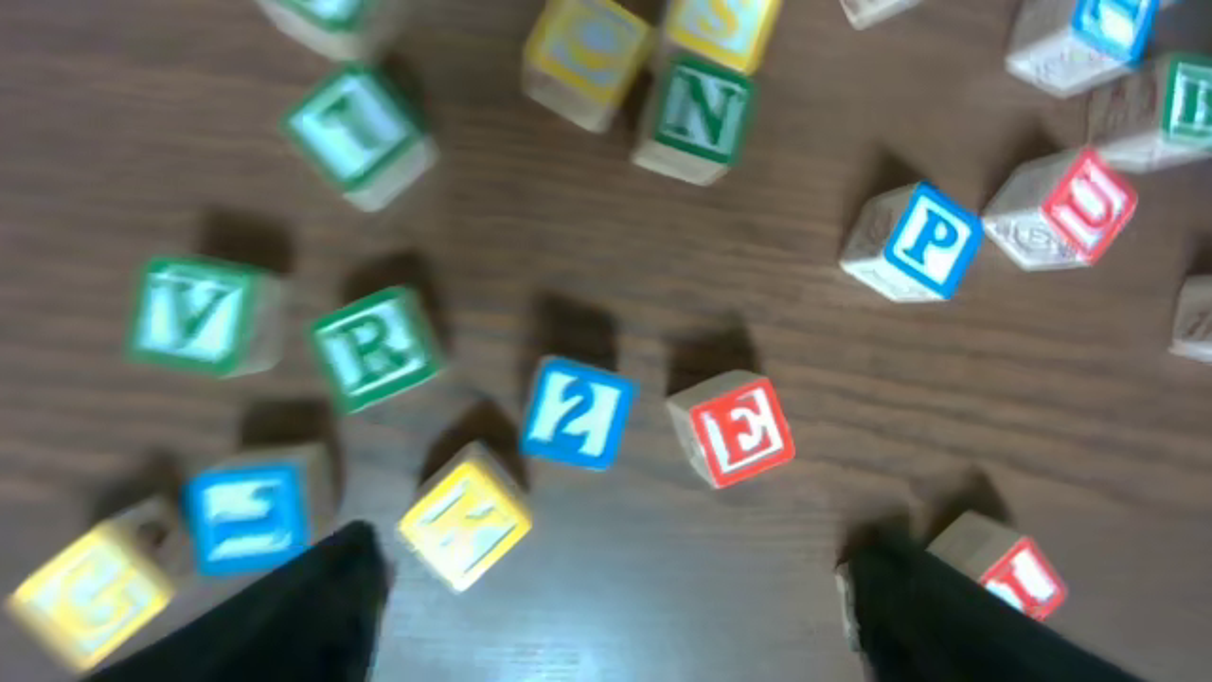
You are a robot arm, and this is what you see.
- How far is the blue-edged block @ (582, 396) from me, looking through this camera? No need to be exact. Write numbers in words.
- Nineteen centimetres.
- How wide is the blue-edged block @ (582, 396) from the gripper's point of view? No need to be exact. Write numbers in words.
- Three centimetres.
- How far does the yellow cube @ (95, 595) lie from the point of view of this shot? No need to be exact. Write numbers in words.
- Seventeen centimetres.
